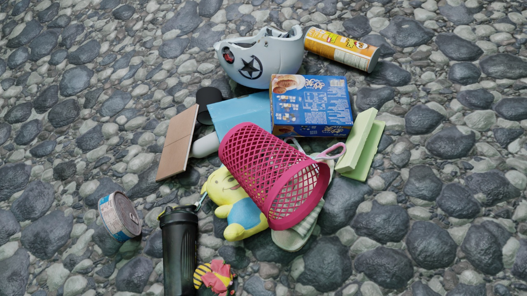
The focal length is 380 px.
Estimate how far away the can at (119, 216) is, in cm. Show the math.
Endpoints: (108, 194), (130, 238)
Actual size ≈ 12.7 cm
Size in pixels = √((130 − 108)² + (238 − 194)²) = 49 px
Distance from the camera = focal length × actual size / size in pixels = 380 × 12.7 / 49 = 98.5 cm
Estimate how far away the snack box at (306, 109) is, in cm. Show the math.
Endpoints: (270, 106), (351, 106)
Actual size ≈ 21.3 cm
Size in pixels = 351 − 270 = 81 px
Distance from the camera = focal length × actual size / size in pixels = 380 × 21.3 / 81 = 99.9 cm
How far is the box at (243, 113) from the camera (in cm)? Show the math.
Endpoints: (211, 120), (270, 108)
Actual size ≈ 16.5 cm
Size in pixels = √((270 − 211)² + (120 − 108)²) = 60 px
Distance from the camera = focal length × actual size / size in pixels = 380 × 16.5 / 60 = 104.5 cm
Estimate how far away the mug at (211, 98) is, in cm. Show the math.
Endpoints: (210, 86), (210, 125)
Actual size ≈ 11.6 cm
Size in pixels = 125 − 86 = 39 px
Distance from the camera = focal length × actual size / size in pixels = 380 × 11.6 / 39 = 113.0 cm
